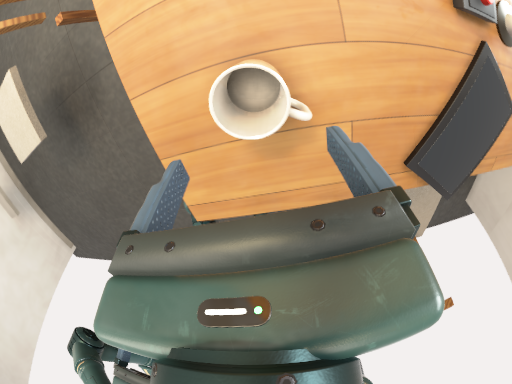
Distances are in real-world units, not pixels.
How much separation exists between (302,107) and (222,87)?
11.0cm

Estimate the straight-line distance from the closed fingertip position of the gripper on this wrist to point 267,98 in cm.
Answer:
17.3

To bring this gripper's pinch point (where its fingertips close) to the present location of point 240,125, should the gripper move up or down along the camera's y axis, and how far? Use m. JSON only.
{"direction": "up", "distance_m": 0.057}

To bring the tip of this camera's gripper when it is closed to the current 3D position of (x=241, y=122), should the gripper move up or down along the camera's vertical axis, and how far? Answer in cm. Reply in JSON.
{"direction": "up", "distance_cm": 6.3}

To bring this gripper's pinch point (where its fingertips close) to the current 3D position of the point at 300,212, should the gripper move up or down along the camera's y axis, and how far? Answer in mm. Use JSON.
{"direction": "down", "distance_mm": 36}

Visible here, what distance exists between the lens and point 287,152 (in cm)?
35.0

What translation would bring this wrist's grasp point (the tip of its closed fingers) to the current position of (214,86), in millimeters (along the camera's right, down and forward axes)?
(-42, -83, 45)

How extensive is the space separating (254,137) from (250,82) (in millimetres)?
98

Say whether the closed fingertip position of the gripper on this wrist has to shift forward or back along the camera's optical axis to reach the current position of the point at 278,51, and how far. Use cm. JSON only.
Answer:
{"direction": "forward", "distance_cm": 8.9}

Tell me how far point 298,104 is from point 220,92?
4.20 inches

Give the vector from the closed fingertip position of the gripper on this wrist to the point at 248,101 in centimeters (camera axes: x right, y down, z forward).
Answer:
(-0.9, -10.6, 13.7)

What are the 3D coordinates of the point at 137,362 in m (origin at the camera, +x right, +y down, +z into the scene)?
(-0.354, 0.509, 0.389)

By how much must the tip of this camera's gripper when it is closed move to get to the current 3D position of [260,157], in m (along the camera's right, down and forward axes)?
(0.010, -0.032, 0.209)

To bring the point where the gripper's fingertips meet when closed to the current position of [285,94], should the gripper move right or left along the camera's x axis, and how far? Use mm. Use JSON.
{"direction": "right", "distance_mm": 35}

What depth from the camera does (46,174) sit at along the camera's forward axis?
138.6 centimetres

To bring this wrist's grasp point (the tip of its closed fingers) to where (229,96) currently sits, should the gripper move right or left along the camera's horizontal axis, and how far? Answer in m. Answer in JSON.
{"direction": "left", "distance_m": 0.037}

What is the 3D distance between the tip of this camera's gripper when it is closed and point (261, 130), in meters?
0.105

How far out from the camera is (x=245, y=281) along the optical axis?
50 millimetres

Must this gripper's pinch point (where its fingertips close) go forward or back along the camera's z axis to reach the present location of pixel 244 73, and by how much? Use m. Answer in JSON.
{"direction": "forward", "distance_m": 0.108}

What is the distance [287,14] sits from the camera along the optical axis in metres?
0.201
